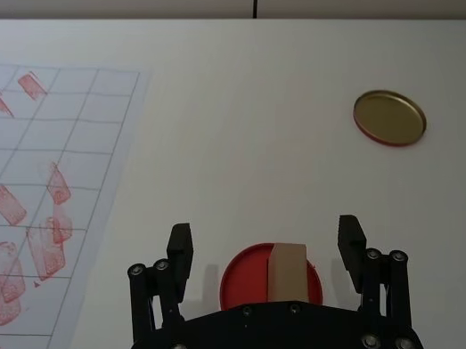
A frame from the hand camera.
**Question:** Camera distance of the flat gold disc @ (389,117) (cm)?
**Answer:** 33.1 cm

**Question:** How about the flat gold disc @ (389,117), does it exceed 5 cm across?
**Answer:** yes

